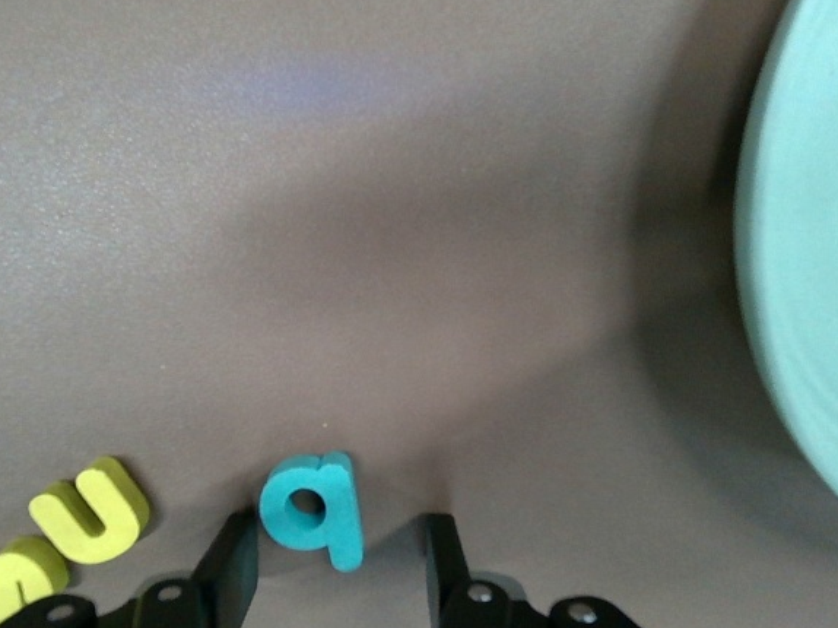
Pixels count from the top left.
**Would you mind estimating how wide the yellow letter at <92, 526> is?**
approximately 25mm

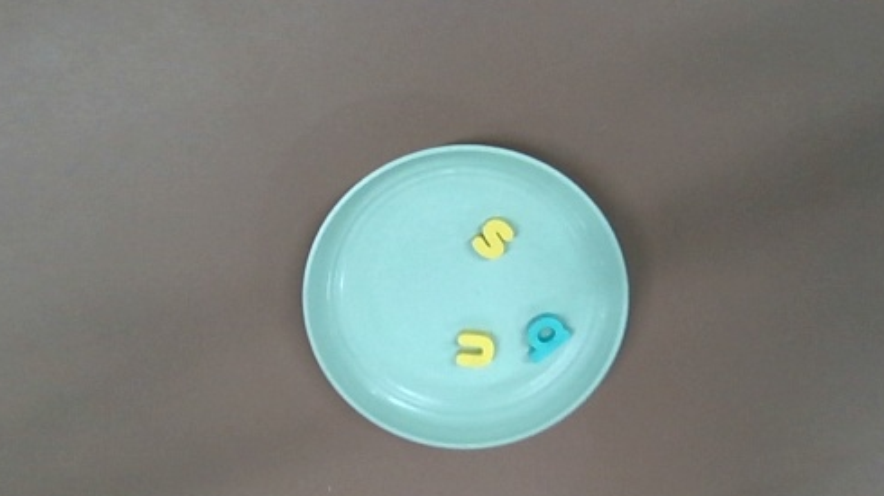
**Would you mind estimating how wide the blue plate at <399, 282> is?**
approximately 196mm

